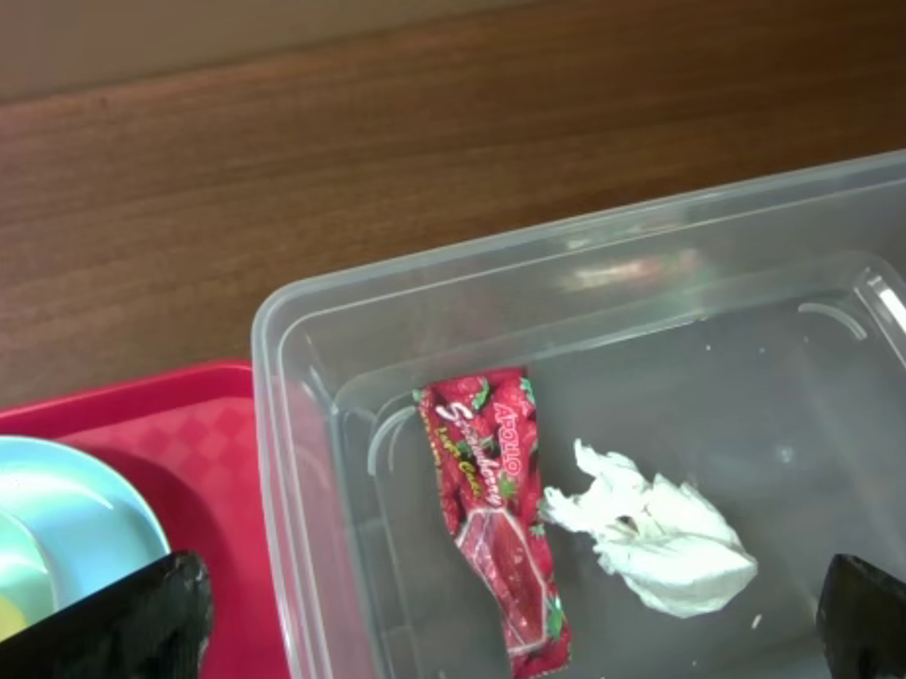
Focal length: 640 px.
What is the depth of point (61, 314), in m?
0.329
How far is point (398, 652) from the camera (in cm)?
26.7
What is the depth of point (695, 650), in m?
0.274
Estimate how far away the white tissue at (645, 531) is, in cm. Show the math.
True span: about 5.1 cm
Opposite edges: (609, 574), (687, 483)
Span in the image = sqrt((687 - 609)^2 + (574 - 483)^2) = 120 px
Depth = focal length * true span / span in the image = 640 * 5.1 / 120 = 27.2 cm
